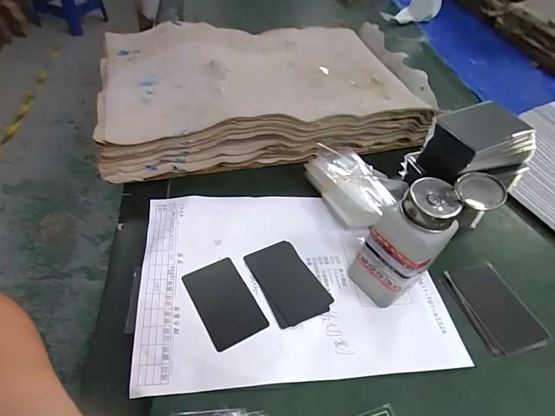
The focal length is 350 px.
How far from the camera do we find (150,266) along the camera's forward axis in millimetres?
347

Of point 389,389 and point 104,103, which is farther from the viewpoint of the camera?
point 104,103

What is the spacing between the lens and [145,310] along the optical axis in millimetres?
315

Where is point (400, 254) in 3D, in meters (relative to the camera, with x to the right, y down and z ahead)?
(0.101, 0.039, 0.300)

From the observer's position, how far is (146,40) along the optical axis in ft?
1.698

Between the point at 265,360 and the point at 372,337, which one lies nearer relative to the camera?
the point at 265,360

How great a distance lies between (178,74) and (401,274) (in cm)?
37.7

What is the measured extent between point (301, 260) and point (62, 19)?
100.65 inches

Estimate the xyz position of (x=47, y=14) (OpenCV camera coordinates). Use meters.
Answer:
(-1.419, -1.194, 2.127)

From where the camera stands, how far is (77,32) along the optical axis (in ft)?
6.965

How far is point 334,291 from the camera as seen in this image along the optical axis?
361 millimetres

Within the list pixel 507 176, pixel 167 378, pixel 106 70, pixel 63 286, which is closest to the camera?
pixel 167 378

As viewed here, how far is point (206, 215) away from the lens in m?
0.401

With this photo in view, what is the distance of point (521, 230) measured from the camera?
1.407 ft

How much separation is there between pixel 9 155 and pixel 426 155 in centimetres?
173.9

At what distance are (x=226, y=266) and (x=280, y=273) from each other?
0.057 m

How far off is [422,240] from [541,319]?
18.6 cm

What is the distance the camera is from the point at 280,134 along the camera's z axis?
0.442 metres

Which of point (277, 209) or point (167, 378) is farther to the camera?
point (277, 209)

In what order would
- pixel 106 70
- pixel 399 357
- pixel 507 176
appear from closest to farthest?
pixel 399 357, pixel 507 176, pixel 106 70

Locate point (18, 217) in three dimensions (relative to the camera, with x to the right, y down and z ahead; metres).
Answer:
(-0.970, 0.034, 1.267)

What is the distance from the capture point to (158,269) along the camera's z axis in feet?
1.138

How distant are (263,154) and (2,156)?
1.565 meters
